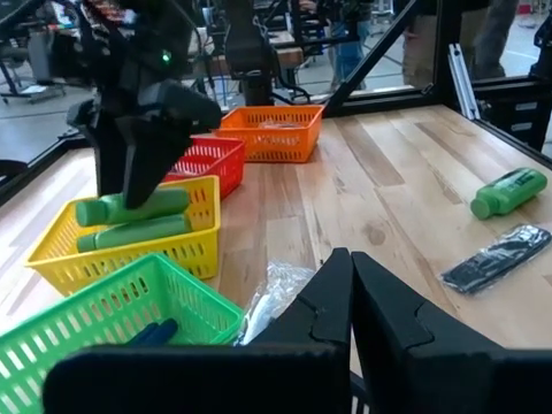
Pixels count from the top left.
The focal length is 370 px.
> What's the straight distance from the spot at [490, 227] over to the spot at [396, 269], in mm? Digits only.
136
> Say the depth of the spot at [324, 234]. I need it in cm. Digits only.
44.7
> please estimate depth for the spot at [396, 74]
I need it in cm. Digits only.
91.6
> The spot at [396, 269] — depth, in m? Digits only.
0.367
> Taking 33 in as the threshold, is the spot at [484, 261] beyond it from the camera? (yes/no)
no
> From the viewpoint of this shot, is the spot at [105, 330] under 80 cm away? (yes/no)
yes
